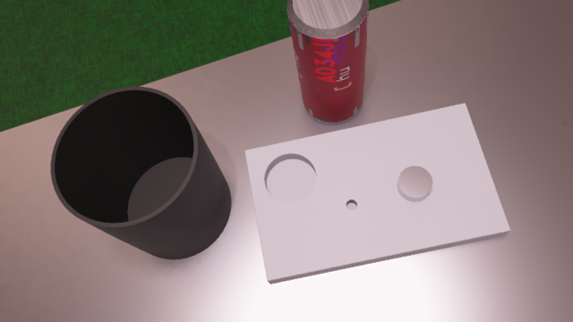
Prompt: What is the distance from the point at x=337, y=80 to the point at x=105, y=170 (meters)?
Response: 0.188 meters.

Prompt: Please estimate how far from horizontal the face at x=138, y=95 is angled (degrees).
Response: 89°.

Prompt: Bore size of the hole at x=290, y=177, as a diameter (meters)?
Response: 0.042 meters.

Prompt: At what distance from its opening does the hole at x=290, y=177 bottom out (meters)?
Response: 0.013 meters.

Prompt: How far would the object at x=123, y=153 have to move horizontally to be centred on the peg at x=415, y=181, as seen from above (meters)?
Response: 0.191 meters.

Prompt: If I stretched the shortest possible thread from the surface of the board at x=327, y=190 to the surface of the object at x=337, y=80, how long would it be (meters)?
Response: 0.013 meters.

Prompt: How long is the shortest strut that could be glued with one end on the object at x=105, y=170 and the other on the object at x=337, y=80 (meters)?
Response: 0.087 meters.

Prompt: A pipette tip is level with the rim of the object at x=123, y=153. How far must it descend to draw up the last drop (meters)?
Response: 0.114 meters.

